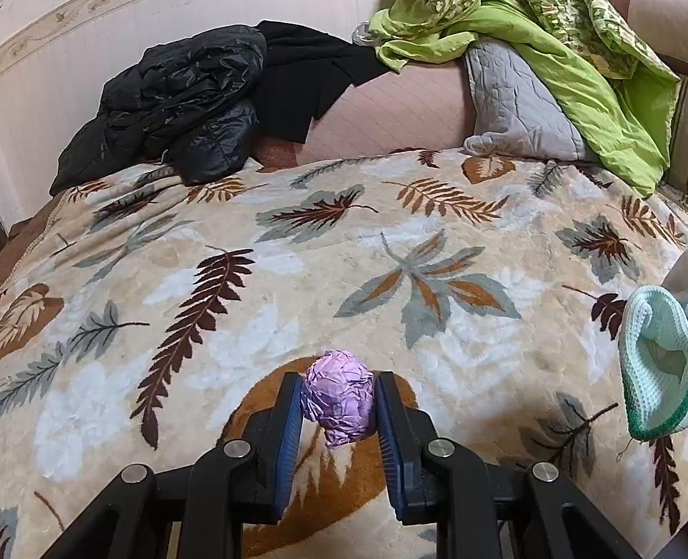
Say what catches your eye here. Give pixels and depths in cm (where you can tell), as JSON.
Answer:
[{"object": "green quilt", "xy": [554, 26]}, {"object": "leaf-patterned blanket", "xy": [284, 267], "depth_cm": 33.8}, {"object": "crumpled purple paper ball", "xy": [339, 397], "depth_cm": 10.4}, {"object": "grey pillow", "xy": [516, 110], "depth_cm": 54.6}]

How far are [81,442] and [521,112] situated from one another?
2.547 feet

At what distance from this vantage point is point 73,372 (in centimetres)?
21.5

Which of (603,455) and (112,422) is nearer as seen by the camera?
(603,455)

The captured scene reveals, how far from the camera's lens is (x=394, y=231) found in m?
0.376

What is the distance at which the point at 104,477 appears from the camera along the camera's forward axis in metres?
0.153

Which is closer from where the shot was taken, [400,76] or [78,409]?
[78,409]

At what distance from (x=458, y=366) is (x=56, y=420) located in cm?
30.6

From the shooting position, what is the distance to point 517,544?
54 millimetres

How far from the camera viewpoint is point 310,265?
33.8 centimetres

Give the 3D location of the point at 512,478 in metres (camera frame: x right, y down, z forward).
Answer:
(0.042, 0.048, 0.067)

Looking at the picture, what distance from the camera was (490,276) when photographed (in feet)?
1.006

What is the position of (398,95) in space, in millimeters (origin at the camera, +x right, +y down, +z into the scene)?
(113, -383, 639)

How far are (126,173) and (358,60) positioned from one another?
0.522 meters

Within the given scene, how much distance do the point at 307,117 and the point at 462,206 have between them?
36.7 cm

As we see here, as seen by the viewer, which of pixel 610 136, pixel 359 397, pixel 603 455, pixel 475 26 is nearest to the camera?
pixel 359 397

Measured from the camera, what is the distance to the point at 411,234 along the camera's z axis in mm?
370

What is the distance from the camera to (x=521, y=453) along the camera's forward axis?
0.163 metres
